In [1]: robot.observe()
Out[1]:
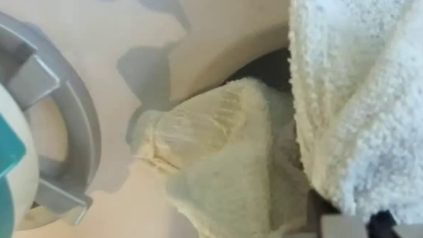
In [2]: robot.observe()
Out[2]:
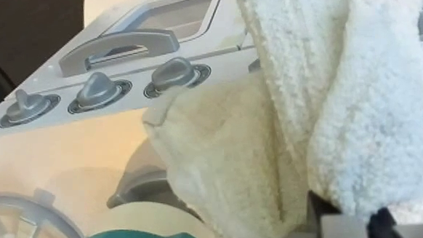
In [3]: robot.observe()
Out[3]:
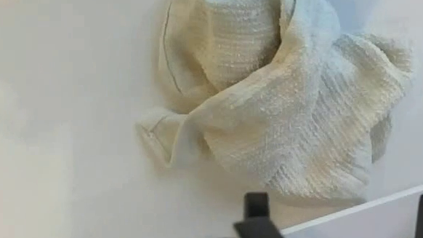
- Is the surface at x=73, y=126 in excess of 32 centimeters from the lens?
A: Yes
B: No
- A
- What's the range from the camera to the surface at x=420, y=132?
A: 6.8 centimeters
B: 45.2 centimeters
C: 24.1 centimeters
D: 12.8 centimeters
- B
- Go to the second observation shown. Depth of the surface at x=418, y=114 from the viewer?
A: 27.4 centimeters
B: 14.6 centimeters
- B
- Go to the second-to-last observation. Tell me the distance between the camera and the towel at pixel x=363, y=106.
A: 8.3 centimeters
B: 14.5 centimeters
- B
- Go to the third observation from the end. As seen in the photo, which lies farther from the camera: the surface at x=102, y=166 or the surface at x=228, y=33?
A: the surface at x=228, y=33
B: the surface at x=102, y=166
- B
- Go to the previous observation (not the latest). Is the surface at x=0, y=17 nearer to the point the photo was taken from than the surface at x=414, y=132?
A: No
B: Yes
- A
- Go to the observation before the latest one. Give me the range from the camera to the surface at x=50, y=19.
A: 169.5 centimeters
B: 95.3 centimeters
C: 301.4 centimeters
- A
